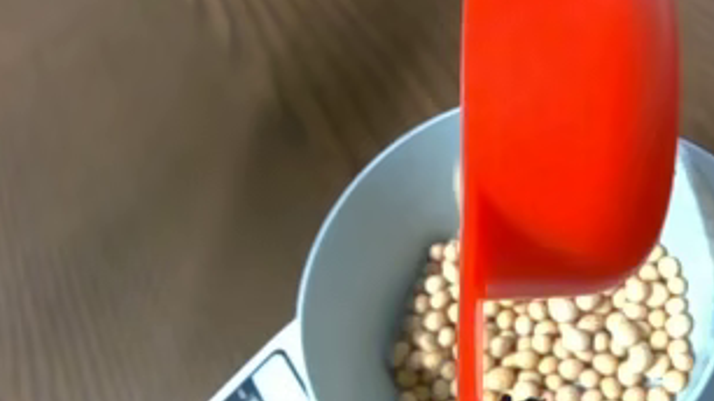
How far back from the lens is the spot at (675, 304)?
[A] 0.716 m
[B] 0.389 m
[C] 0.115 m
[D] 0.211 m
[D] 0.211 m
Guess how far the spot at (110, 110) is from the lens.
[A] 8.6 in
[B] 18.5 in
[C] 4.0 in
[B] 18.5 in
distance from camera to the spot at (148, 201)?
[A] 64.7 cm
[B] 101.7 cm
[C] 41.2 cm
[C] 41.2 cm
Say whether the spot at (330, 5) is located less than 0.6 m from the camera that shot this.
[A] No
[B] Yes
[B] Yes
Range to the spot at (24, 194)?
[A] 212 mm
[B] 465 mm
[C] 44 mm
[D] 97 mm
[B] 465 mm
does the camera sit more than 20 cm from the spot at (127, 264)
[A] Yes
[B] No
[A] Yes
